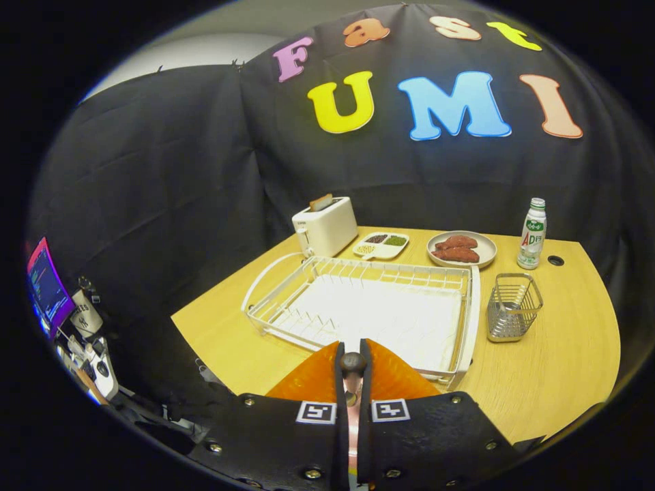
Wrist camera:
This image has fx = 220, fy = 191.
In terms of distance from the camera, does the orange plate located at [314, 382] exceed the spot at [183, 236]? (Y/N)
N.

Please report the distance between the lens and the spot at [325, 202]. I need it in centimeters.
73.8

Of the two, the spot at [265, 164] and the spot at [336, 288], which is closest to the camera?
spot at [336, 288]

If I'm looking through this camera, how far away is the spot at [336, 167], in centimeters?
88.3

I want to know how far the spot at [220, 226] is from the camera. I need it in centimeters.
105.1

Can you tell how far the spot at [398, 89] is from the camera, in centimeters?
58.2

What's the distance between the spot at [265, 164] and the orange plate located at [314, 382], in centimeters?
119.1

